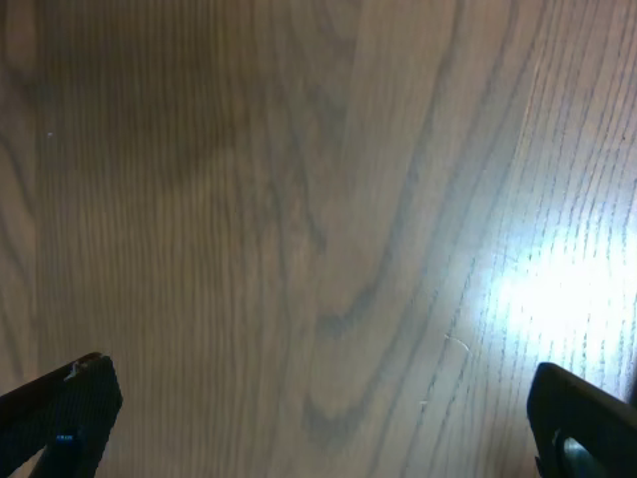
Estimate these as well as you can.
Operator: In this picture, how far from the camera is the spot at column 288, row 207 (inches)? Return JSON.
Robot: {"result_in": 9.9}
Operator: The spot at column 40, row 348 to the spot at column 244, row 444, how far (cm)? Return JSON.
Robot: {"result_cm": 14.8}
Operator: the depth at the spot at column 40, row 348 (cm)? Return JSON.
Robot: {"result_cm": 27.9}
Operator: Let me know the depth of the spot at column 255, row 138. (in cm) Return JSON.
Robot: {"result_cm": 24.3}
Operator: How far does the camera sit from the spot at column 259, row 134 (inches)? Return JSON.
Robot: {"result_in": 9.6}
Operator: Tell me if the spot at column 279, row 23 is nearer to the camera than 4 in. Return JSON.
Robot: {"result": false}
